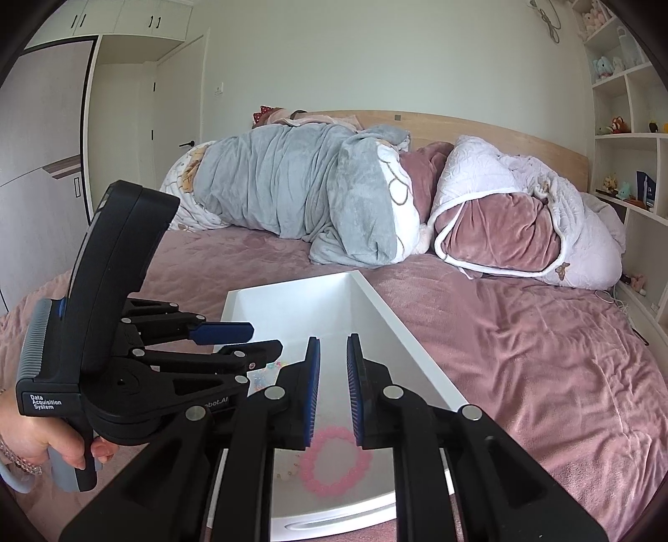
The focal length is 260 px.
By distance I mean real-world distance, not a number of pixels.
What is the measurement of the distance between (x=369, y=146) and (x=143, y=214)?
65.6 centimetres

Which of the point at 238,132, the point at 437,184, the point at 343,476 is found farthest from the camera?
the point at 238,132

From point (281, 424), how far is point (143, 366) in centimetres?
7.6

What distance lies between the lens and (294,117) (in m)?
1.183

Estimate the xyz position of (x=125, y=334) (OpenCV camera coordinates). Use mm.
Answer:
(-114, 32, 104)

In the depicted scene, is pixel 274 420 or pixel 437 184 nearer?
pixel 274 420

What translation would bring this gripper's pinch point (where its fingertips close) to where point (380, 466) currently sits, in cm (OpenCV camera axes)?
(4.3, 14.2, 6.2)

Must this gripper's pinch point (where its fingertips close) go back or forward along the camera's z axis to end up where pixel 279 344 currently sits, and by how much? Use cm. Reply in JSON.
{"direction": "forward", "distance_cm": 6.0}

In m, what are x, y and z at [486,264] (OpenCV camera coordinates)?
(0.418, -0.037, 0.616)

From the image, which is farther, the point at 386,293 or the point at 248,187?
the point at 248,187

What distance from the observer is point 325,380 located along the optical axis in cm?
30.6

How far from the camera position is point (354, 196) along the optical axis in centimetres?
57.5

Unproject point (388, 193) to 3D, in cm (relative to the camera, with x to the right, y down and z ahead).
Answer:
(12.5, -19.3, 55.9)

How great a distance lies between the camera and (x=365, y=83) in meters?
1.046

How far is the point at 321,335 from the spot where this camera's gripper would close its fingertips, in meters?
0.262

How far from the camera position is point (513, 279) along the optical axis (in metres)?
0.629

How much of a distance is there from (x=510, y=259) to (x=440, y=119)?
78.6cm

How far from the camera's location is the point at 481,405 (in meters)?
0.276

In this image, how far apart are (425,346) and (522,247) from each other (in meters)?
0.479

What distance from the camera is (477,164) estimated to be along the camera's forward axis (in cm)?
57.6

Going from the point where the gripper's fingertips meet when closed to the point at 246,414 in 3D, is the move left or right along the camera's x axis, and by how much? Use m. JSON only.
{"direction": "left", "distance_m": 0.028}

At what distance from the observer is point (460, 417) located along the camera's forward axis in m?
0.064

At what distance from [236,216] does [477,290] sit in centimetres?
81.7

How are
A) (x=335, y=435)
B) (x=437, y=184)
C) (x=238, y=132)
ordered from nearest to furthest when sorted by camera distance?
(x=335, y=435) < (x=437, y=184) < (x=238, y=132)

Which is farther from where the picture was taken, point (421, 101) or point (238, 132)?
point (238, 132)

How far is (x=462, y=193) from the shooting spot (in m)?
0.596

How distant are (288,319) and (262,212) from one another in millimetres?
576
